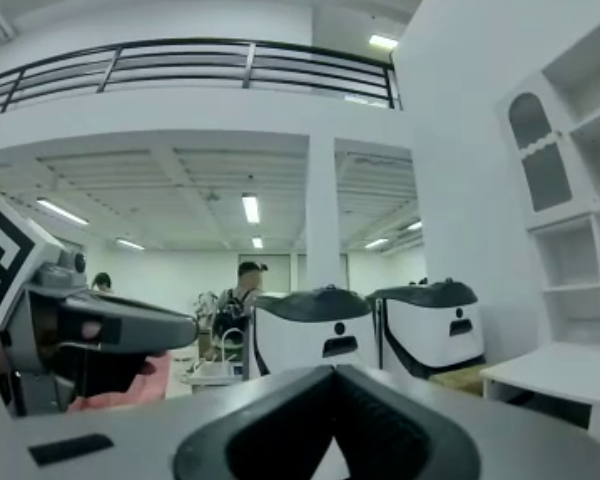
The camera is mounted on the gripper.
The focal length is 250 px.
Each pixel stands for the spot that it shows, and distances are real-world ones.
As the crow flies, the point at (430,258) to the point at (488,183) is 0.80 m.
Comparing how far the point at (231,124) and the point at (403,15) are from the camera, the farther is the point at (403,15).
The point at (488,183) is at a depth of 1.27 m.
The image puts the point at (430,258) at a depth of 1.88 m.
